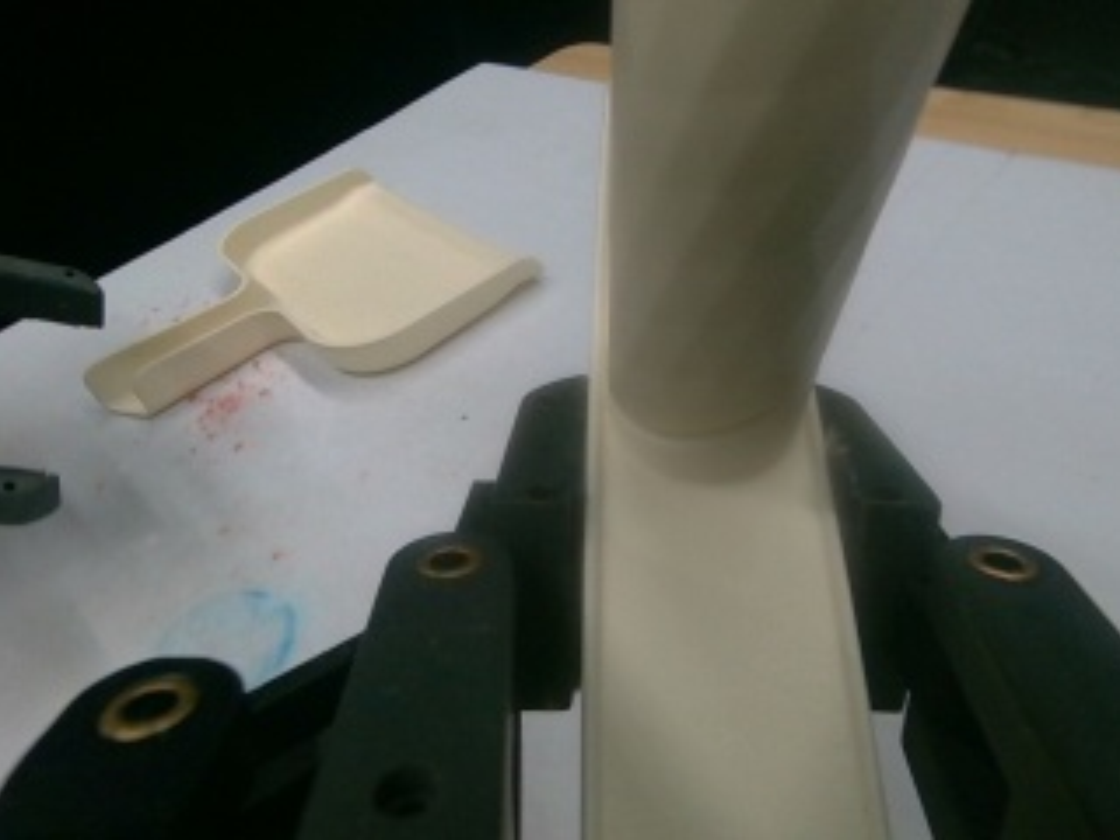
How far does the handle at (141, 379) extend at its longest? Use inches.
3.5 in
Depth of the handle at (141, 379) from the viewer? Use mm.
328 mm
